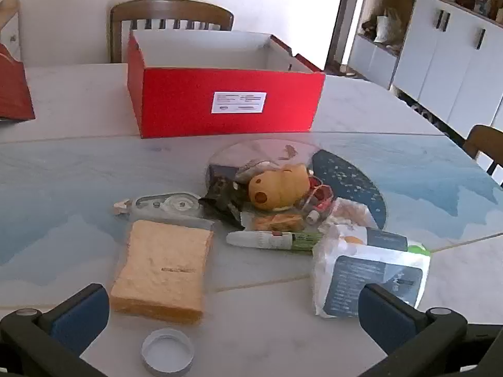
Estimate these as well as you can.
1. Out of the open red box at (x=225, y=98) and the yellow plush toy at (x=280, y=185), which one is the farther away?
The open red box.
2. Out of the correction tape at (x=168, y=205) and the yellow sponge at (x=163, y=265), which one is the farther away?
The correction tape.
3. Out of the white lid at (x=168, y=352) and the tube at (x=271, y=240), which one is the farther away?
The tube.
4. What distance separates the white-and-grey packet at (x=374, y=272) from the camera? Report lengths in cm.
33.3 centimeters.
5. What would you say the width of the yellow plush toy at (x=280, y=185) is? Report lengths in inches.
1.7 inches.
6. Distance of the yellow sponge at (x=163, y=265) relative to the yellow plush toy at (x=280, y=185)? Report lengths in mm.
165 millimeters.
